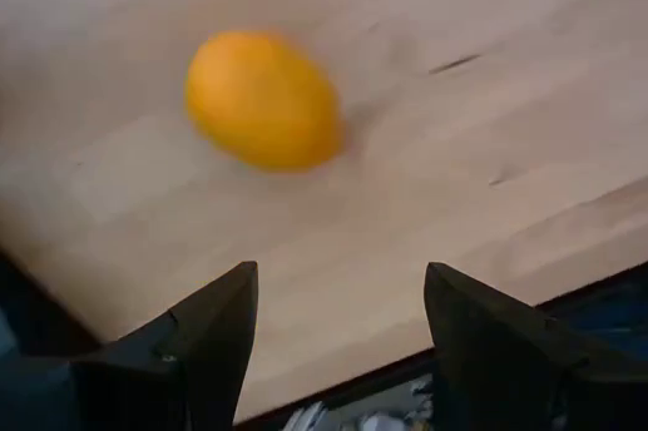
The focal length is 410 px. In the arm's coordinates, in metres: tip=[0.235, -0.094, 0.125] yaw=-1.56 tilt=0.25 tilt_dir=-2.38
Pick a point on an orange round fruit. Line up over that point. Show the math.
Orange round fruit: at (262, 99)
Going straight down, the gripper lands at: (279, 150)
Offset right in the picture ~ -0.007 m
Offset up in the picture ~ 0.024 m
Picture right, in the arm's axes = (cos(yaw), sin(yaw)) = (cos(-1.56), sin(-1.56)) = (0.011, -1.000)
Picture up, in the arm's axes = (-sin(yaw), cos(yaw)) = (1.000, 0.011)
Move = offset right * picture right + offset up * picture up = -0.007 * (0.011, -1.000) + 0.024 * (1.000, 0.011) = (0.024, 0.007) m
Target = tip + move = (0.235, -0.094) + (0.024, 0.007) = (0.259, -0.087) m
Distance to move = sqrt(0.024**2 + 0.007**2) = 0.025 m
Lined up already (within 0.02 m)? 0.025 >= 0.02, so no
